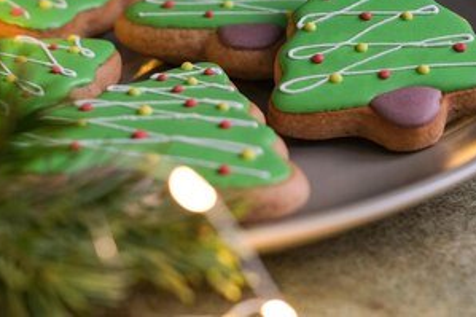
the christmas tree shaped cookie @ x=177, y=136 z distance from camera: 20.1 inches
